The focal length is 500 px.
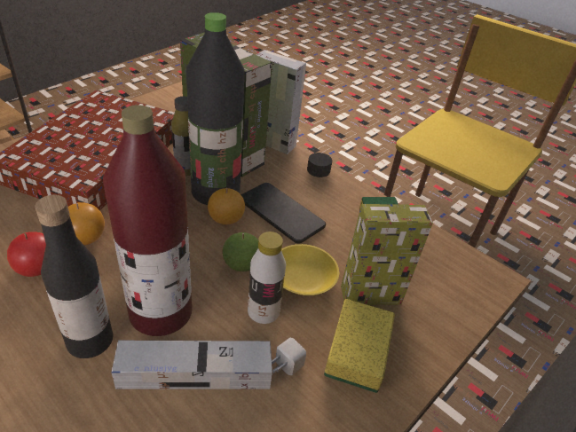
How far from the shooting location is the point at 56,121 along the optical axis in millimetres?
932

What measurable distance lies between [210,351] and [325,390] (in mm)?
151

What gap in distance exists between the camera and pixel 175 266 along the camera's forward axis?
590 mm

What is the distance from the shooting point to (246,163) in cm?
93.0

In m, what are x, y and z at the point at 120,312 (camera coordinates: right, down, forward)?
(-0.233, 0.134, 0.681)

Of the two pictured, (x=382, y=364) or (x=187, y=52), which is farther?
(x=187, y=52)

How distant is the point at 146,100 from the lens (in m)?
1.13

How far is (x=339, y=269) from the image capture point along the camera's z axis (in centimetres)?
78.5

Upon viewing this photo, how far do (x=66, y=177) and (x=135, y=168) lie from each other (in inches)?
14.69

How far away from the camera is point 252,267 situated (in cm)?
63.7

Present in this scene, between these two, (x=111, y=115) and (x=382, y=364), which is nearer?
(x=382, y=364)

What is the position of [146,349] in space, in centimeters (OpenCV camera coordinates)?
(-17.1, 16.2, 59.8)

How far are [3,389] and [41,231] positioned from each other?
281mm

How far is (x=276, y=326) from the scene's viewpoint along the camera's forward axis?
0.69 metres

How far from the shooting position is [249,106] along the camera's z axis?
85.5cm

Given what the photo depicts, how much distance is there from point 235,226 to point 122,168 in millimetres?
351

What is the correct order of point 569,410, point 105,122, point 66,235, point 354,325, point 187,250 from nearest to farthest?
point 569,410, point 66,235, point 187,250, point 354,325, point 105,122
